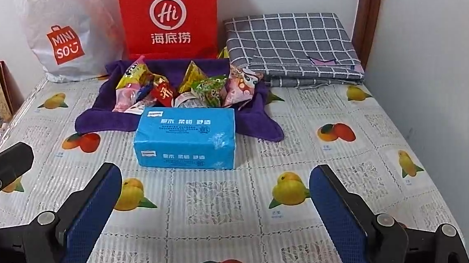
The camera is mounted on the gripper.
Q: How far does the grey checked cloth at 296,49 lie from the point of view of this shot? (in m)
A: Around 0.616 m.
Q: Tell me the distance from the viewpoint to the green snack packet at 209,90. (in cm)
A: Around 46.4 cm.
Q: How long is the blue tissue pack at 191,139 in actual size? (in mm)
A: Around 152 mm.
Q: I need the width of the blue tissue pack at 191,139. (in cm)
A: Around 9.8 cm.
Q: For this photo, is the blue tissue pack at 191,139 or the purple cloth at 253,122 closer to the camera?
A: The blue tissue pack.
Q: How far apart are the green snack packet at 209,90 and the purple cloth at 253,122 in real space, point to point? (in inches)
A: Around 3.8 in.
